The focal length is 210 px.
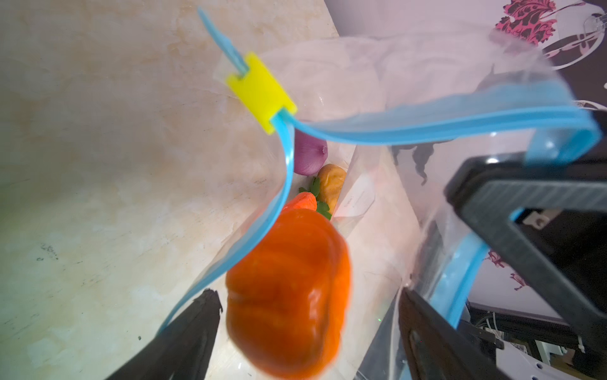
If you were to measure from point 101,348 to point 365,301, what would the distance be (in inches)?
13.80

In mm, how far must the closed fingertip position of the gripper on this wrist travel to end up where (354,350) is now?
331

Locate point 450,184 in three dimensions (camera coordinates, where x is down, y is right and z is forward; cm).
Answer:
(0.1, 5.0, 7.3)

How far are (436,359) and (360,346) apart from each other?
0.350m

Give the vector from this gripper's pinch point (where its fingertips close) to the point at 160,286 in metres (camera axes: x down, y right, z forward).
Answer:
(0.047, -0.145, 0.116)

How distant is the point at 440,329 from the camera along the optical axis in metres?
0.069

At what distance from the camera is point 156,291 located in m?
0.207

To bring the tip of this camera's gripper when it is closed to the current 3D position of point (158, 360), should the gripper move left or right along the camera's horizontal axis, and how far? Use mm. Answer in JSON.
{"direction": "left", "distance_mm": 41}

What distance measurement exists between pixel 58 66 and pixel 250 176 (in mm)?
203

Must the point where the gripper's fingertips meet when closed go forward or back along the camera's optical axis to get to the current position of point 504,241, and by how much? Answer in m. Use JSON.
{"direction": "back", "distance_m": 0.024}

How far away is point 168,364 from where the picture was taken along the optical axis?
63 millimetres

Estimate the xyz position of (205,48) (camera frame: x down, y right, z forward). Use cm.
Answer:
(-16.8, -13.8, 28.9)

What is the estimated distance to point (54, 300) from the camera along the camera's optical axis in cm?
16.9

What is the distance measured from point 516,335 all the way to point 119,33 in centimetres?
99.3

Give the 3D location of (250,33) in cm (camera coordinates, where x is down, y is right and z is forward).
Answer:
(-22.1, -9.0, 34.1)

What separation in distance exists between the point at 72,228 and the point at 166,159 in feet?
0.304

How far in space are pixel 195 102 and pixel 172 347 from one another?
0.869 ft

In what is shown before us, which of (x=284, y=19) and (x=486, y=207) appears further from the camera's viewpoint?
(x=284, y=19)

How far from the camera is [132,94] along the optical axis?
22.8 centimetres

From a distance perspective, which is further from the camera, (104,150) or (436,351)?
(104,150)

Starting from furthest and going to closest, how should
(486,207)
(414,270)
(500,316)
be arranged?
1. (500,316)
2. (414,270)
3. (486,207)

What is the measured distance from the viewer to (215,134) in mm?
274

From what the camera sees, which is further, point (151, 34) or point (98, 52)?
point (151, 34)

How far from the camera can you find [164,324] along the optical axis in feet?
0.664

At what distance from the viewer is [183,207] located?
0.772 feet

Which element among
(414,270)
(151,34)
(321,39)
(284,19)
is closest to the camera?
(414,270)

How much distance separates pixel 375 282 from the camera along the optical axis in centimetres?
40.4
